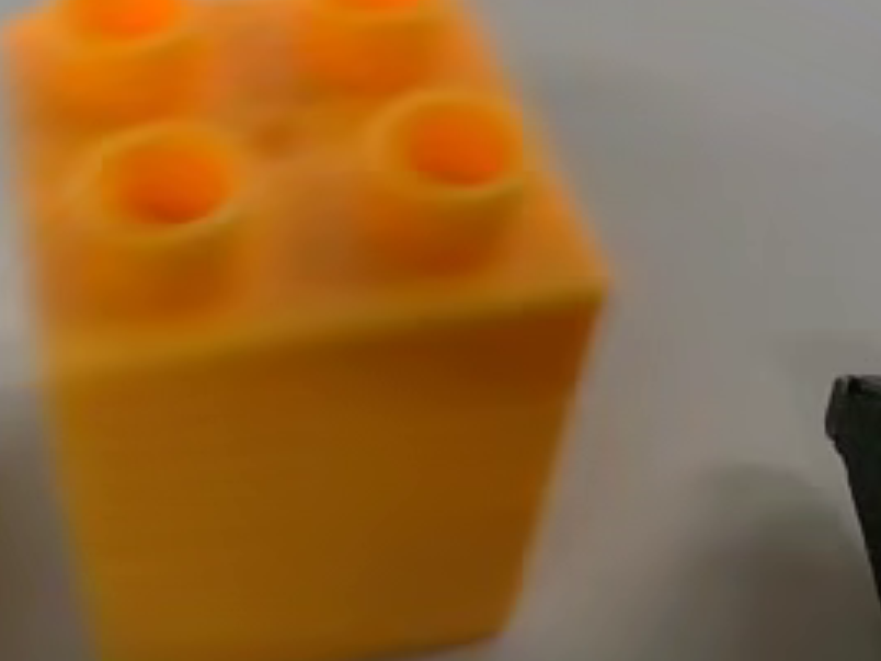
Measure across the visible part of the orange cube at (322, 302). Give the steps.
Real span ≈ 3.2 cm
Opposite edges: (42, 349), (599, 256)
Span in pixels = sqrt((599 - 42)^2 + (349 - 256)^2) = 565 px
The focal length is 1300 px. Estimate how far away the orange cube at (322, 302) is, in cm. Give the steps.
Depth = focal length * real span / span in pixels = 1300 * 3.2 / 565 = 7.4 cm
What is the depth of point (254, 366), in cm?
7.1
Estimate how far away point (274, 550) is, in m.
0.082
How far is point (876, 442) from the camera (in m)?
0.091
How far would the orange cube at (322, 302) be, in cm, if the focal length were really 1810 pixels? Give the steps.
Depth = focal length * real span / span in pixels = 1810 * 3.2 / 565 = 10.3 cm
